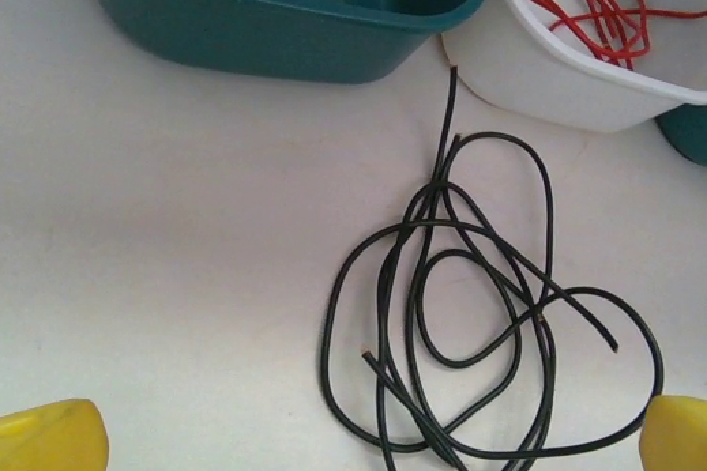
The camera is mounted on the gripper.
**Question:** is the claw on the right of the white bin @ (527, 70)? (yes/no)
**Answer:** No

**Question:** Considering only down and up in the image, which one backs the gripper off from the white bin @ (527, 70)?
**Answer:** Down

